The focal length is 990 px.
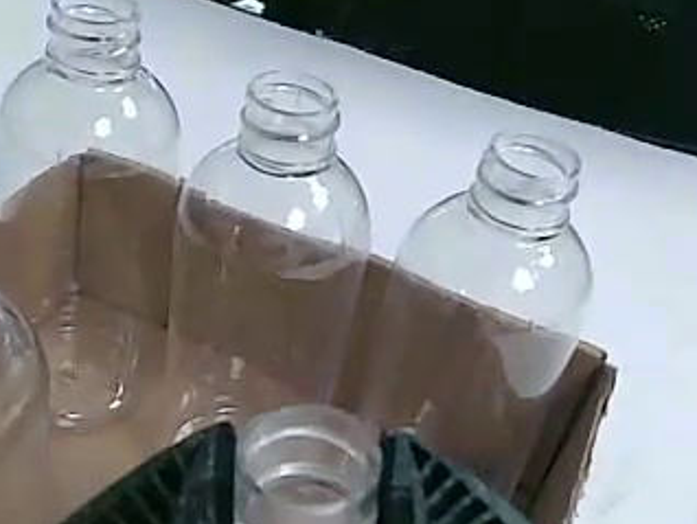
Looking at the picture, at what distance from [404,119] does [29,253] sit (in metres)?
0.227

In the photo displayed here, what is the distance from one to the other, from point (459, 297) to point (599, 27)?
1.497 ft

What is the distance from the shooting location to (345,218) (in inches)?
7.78

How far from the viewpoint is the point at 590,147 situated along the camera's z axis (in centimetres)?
44.2

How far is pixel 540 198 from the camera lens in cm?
18.6

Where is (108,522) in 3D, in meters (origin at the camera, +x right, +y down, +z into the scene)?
(-0.027, 0.029, 0.109)

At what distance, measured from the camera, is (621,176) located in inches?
16.82

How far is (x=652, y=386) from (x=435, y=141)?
5.90 inches

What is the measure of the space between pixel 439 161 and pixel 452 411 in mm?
207

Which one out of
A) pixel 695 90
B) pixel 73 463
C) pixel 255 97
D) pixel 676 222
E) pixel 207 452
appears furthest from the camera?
pixel 695 90

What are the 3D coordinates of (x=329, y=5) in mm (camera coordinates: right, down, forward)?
(-13, -183, 715)

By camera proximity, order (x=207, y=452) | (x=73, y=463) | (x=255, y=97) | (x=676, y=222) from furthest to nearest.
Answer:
(x=676, y=222), (x=73, y=463), (x=255, y=97), (x=207, y=452)

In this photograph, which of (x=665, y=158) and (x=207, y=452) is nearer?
(x=207, y=452)

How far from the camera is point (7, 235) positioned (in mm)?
237

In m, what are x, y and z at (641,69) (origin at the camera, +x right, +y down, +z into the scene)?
(0.179, -0.118, 0.614)

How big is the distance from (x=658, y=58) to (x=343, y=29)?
228mm

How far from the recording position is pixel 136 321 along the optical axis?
0.256 m

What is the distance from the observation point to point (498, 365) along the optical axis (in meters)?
0.204

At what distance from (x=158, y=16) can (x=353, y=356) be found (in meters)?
0.287

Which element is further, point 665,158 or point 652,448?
point 665,158

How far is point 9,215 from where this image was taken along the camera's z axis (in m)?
0.232

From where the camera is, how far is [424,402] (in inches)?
8.66

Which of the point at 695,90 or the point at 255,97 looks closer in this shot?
the point at 255,97
